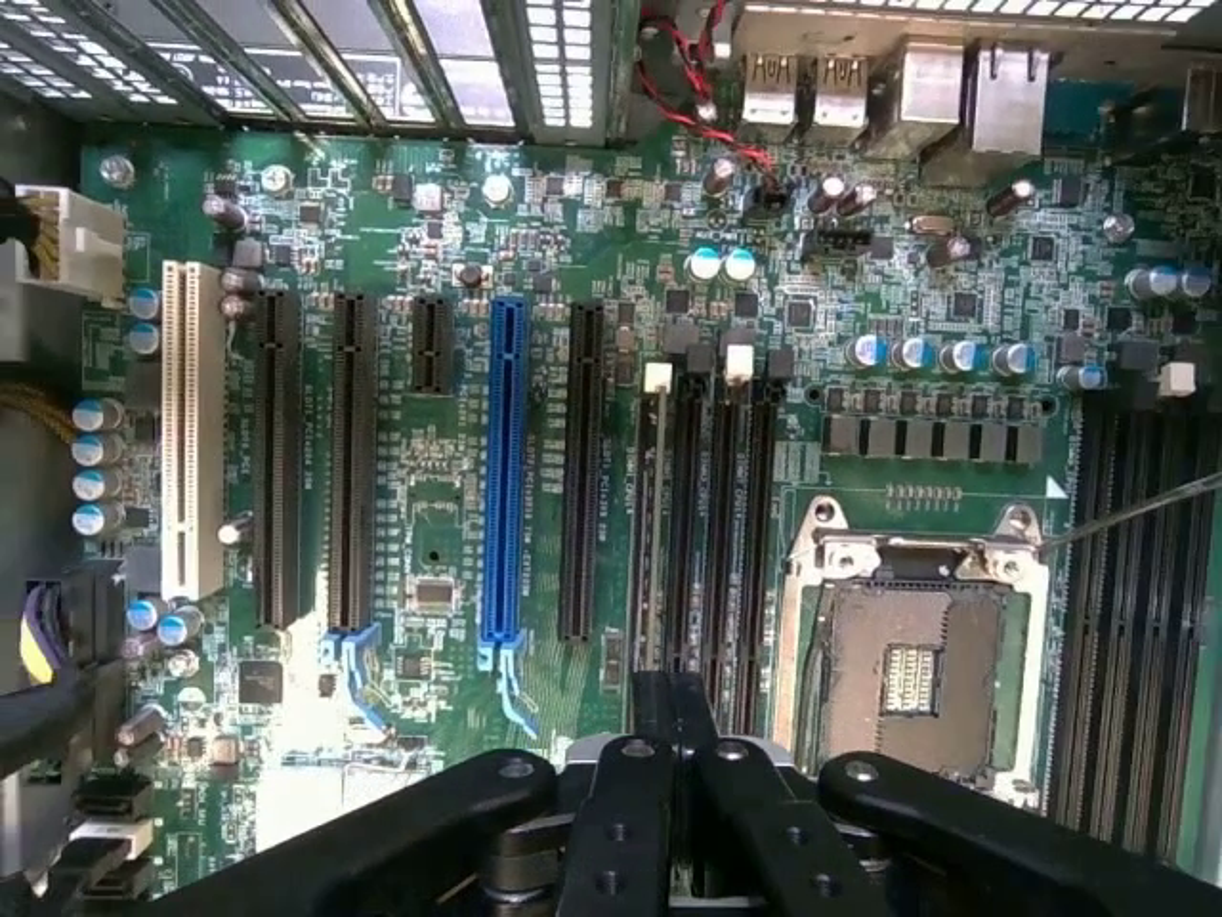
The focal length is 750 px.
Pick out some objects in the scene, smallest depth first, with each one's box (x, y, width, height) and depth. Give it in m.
- white expansion slot: [160, 260, 65, 340]; 0.186 m
- cylindrical capacitor: [703, 157, 34, 42]; 0.190 m
- cylindrical capacitor: [202, 195, 46, 36]; 0.190 m
- cylindrical capacitor: [808, 176, 38, 40]; 0.191 m
- cylindrical capacitor: [836, 183, 42, 35]; 0.191 m
- cylindrical capacitor: [985, 178, 50, 40]; 0.191 m
- black expansion slot: [252, 290, 50, 339]; 0.191 m
- cylindrical capacitor: [71, 397, 53, 35]; 0.193 m
- cylindrical capacitor: [71, 432, 53, 36]; 0.193 m
- black expansion slot: [328, 294, 50, 336]; 0.194 m
- cylindrical capacitor: [73, 501, 53, 36]; 0.194 m
- cylindrical capacitor: [926, 235, 46, 32]; 0.194 m
- black expansion slot: [558, 302, 47, 340]; 0.195 m
- cylindrical capacitor: [126, 596, 42, 36]; 0.197 m
- cylindrical capacitor: [846, 334, 42, 35]; 0.198 m
- cylindrical capacitor: [938, 340, 43, 34]; 0.199 m
- cylindrical capacitor: [991, 342, 44, 36]; 0.199 m
- cylindrical capacitor: [1056, 365, 51, 27]; 0.200 m
- cylindrical capacitor: [1125, 266, 53, 34]; 0.201 m
- cylindrical capacitor: [116, 703, 50, 44]; 0.202 m

